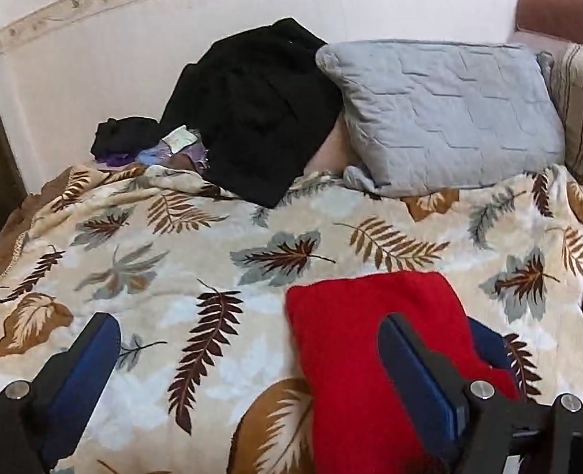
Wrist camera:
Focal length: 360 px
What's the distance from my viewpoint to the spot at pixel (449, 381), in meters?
0.079 m

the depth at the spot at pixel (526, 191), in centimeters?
61.8 cm

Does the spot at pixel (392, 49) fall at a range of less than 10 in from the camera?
no

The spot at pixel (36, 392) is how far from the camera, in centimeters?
6.4 cm

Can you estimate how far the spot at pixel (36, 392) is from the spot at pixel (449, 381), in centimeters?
10.3 cm

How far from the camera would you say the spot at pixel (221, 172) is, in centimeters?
72.8 cm

